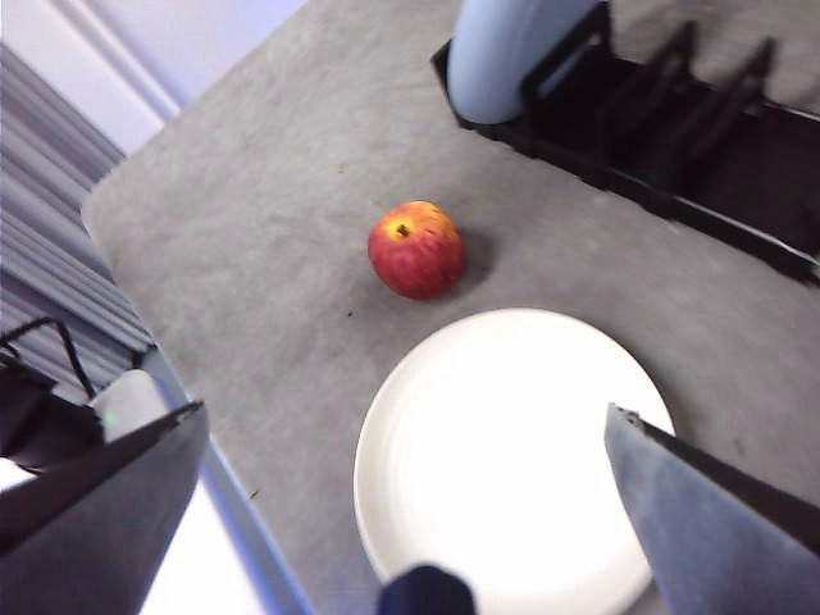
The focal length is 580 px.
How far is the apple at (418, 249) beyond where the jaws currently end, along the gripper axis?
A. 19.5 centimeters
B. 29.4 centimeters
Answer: B
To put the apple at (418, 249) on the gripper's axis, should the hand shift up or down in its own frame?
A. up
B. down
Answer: B
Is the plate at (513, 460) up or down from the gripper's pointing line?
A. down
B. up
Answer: A
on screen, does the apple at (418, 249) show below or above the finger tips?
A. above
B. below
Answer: A
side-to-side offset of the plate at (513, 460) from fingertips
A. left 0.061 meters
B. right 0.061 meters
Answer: B
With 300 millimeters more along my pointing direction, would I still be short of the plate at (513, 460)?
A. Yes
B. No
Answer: B
